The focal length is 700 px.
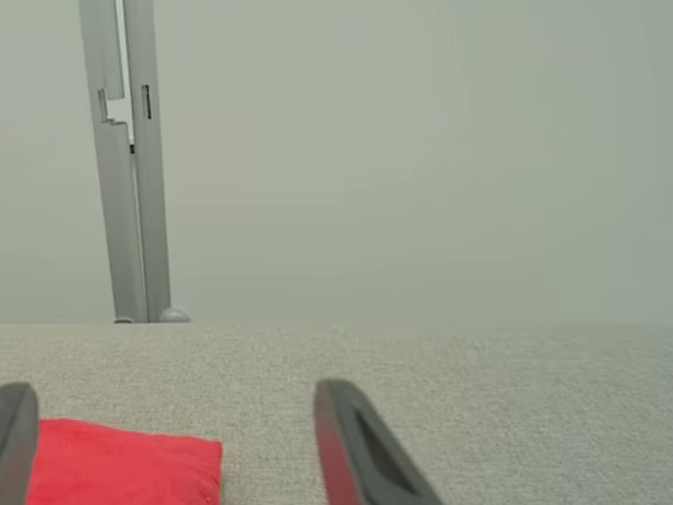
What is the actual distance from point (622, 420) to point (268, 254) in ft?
1.577

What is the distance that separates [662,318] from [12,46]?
77.1cm

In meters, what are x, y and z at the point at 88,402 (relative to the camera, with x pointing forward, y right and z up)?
(0.381, -0.140, -0.085)

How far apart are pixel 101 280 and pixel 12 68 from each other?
0.838 ft

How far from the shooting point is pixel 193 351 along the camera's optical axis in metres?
0.461

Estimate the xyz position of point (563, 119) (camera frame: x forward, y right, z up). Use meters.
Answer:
(0.805, 0.218, 0.129)

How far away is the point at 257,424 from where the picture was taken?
14.63 inches

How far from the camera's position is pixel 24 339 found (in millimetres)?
467

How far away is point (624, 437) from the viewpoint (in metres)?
0.397

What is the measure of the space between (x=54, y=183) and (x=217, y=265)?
0.212 metres

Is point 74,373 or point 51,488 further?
point 74,373

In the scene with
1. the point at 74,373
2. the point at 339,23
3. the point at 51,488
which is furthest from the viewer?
the point at 339,23

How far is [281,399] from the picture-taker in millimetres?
402

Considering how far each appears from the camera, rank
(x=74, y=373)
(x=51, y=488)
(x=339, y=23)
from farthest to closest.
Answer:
(x=339, y=23) → (x=74, y=373) → (x=51, y=488)

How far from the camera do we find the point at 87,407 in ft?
1.228

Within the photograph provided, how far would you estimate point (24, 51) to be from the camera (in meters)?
0.720

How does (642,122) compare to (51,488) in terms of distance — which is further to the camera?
(642,122)

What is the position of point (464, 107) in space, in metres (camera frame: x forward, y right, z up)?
(0.793, 0.122, 0.144)

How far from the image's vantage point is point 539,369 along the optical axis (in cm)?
46.9

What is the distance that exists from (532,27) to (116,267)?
1.615ft

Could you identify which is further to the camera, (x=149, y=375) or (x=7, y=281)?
(x=7, y=281)

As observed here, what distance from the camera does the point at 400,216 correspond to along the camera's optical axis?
2.708 feet

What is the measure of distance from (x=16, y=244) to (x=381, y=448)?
78.7 centimetres
